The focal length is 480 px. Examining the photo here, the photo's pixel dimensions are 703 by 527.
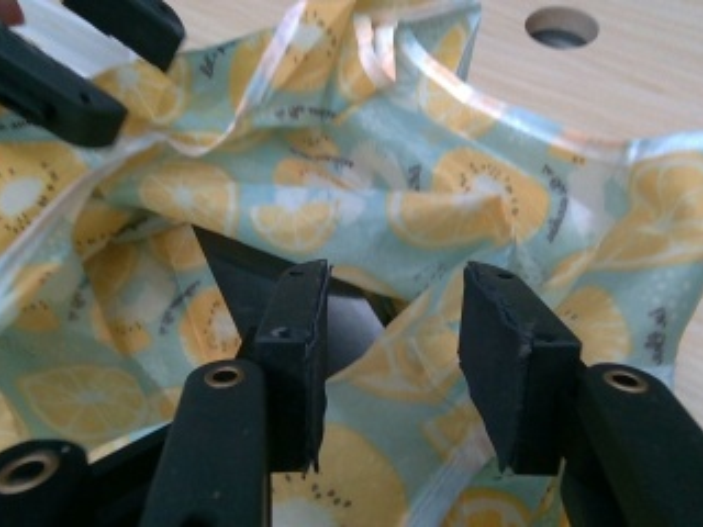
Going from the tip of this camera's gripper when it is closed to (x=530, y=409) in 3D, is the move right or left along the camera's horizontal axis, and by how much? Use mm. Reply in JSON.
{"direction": "right", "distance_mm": 19}

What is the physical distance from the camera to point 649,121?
284 millimetres

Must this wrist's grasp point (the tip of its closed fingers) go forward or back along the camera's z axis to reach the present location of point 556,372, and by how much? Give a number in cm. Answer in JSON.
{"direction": "back", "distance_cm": 4.2}

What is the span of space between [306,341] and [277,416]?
0.49 inches

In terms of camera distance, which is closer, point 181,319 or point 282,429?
point 282,429

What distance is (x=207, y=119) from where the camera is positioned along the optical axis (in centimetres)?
18.5

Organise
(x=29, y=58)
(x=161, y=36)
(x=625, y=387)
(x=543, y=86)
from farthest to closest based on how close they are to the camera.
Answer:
(x=543, y=86), (x=161, y=36), (x=29, y=58), (x=625, y=387)

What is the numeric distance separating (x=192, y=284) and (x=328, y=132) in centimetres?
9.5

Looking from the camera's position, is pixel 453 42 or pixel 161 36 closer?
pixel 161 36

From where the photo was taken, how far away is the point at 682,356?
0.213 metres

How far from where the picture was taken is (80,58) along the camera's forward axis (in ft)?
1.176

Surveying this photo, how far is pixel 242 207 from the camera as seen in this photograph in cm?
17.4

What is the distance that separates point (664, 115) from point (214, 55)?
26.1 centimetres

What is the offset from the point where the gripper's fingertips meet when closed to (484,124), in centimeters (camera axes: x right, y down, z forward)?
(4.6, -6.3, 8.1)

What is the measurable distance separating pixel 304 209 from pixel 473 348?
98 mm

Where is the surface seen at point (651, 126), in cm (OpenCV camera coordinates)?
(17.7, -8.1, 28.1)

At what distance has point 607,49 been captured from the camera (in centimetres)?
32.0

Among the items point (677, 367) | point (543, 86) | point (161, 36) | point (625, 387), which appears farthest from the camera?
point (543, 86)

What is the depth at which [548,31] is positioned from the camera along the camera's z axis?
0.345 meters

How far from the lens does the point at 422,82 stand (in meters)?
0.204

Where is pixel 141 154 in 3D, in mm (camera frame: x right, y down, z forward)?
(-77, -40, 174)

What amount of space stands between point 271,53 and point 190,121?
0.141ft

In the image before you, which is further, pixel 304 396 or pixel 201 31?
pixel 201 31

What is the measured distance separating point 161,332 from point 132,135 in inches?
3.70

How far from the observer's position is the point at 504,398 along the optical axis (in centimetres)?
7.7

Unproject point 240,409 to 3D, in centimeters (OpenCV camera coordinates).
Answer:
(-1.4, 1.9, 6.1)

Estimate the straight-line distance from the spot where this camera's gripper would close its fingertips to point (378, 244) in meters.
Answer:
0.058
